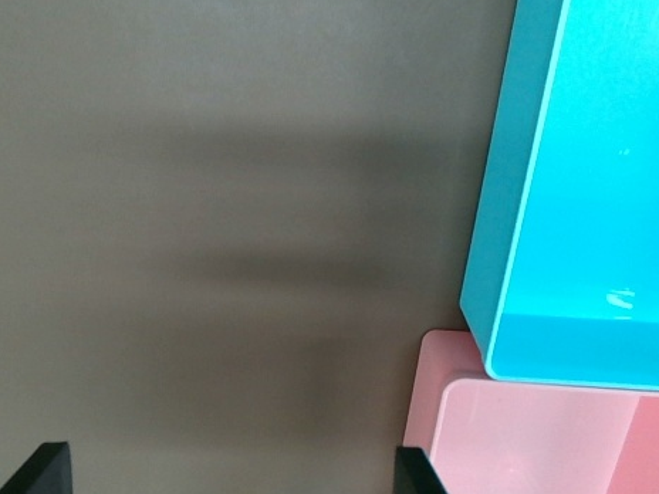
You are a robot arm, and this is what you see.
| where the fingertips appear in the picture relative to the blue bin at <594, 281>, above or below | below |
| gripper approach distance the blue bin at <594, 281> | 32.2 centimetres |
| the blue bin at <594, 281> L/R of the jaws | right |
